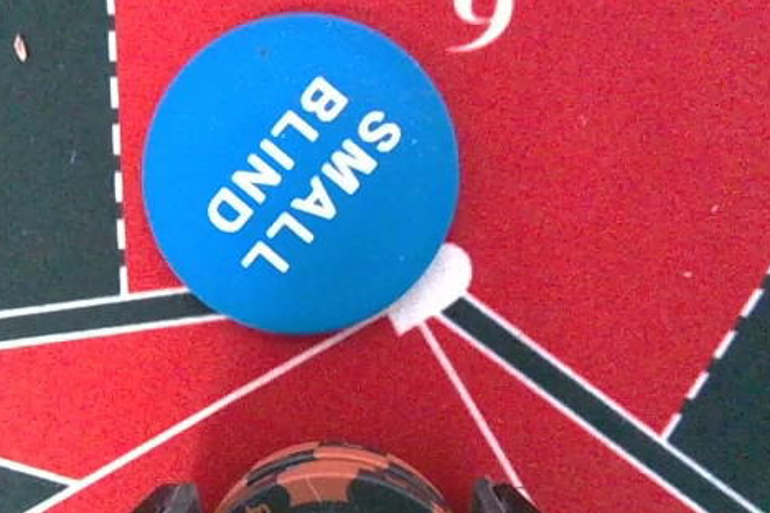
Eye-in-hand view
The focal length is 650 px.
In the real world, how wide is the blue disc? No need to be exact. -> Approximately 5cm
